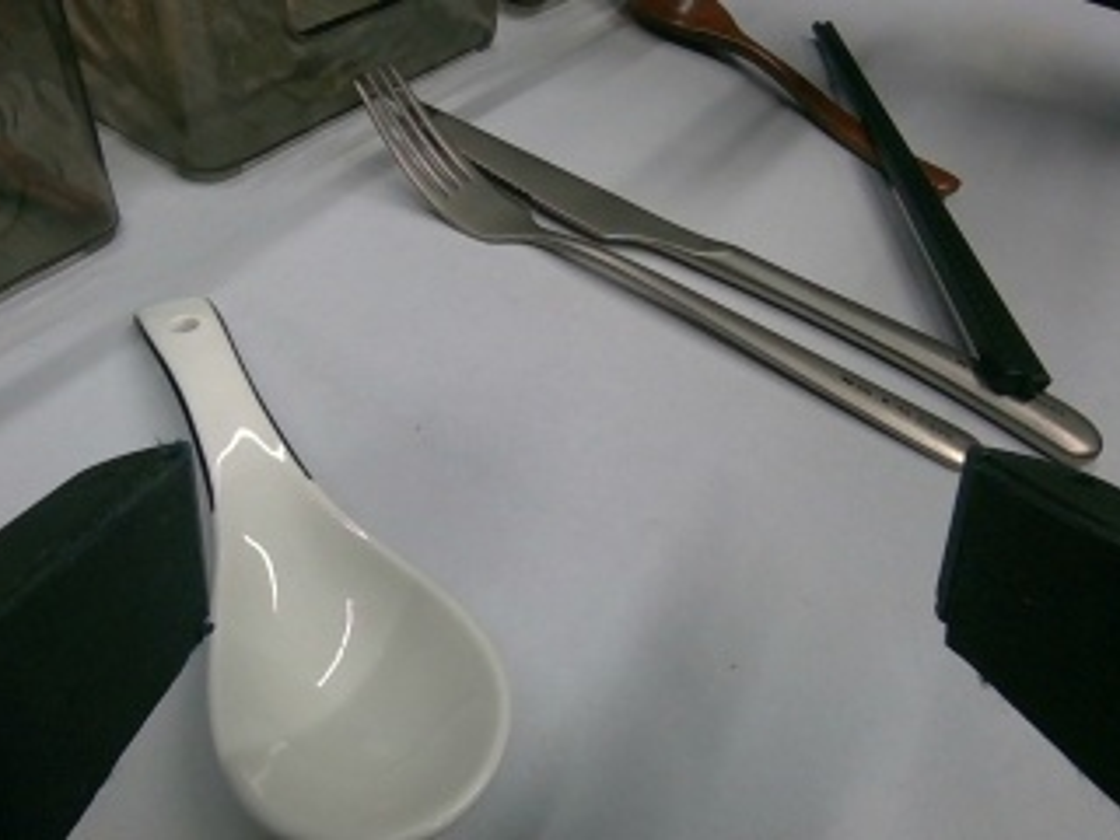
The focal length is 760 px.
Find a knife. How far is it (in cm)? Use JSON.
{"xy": [1041, 421], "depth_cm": 19.3}
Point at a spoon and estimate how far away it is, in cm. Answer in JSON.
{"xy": [358, 673], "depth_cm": 12.3}
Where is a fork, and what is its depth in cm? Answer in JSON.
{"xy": [470, 201], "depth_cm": 22.3}
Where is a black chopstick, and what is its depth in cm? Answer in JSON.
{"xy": [1006, 358], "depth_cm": 19.6}
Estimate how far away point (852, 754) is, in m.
0.136
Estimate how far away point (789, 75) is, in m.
0.299
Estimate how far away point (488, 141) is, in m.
0.240
